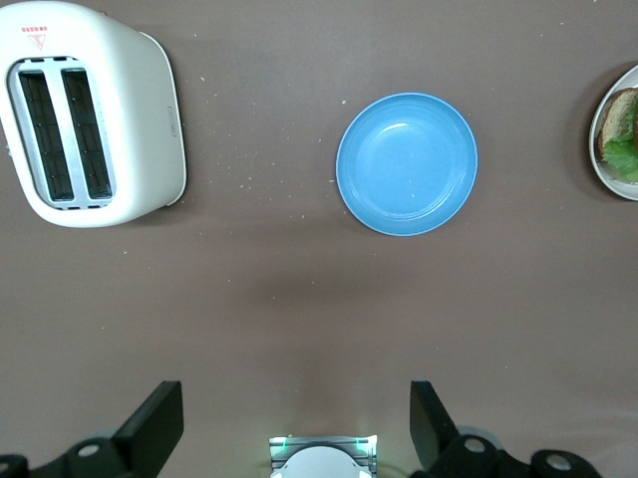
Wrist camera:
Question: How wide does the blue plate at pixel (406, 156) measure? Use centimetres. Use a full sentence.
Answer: The blue plate at pixel (406, 156) is approximately 19.8 centimetres in width.

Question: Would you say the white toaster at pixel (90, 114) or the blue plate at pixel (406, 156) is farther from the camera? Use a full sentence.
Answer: Between the white toaster at pixel (90, 114) and the blue plate at pixel (406, 156), the one lying at greater depth is the blue plate.

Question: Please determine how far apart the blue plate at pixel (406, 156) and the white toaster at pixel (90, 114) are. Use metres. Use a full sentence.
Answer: The distance of the blue plate at pixel (406, 156) from the white toaster at pixel (90, 114) is about 0.398 metres.

